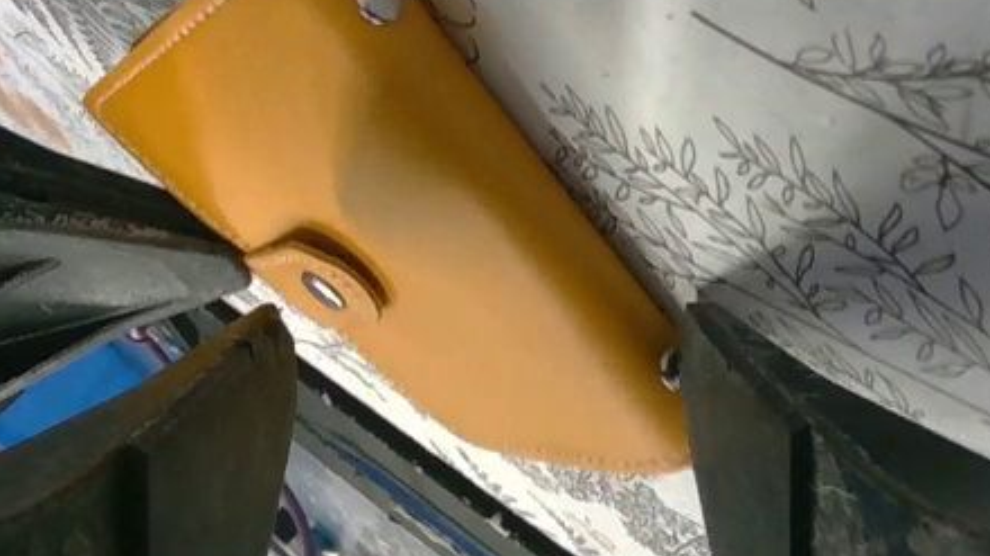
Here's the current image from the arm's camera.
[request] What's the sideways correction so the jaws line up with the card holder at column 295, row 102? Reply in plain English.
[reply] Around 0.029 m to the left.
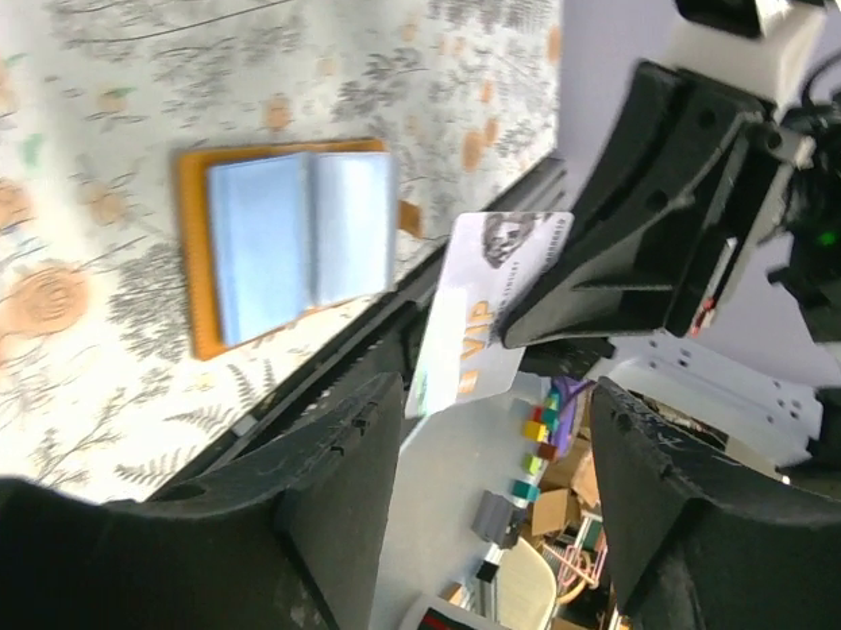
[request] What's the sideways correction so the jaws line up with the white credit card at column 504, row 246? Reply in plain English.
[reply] Around 0.003 m to the right.
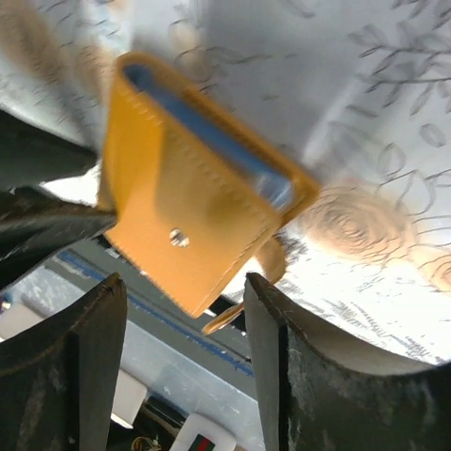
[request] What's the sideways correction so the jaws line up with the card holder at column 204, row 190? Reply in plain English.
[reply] Around 0.006 m to the right.
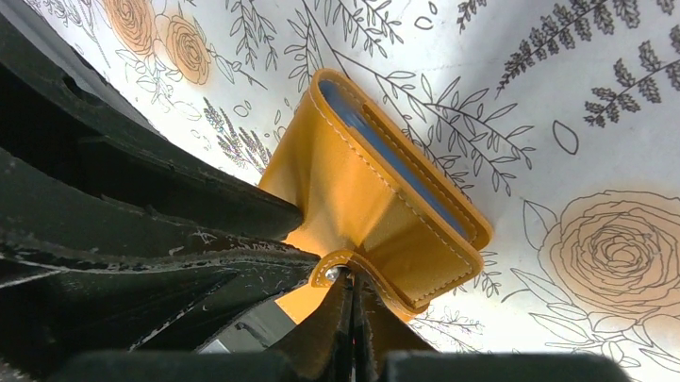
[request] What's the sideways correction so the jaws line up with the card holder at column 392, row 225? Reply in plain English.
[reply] Around 0.012 m to the right.
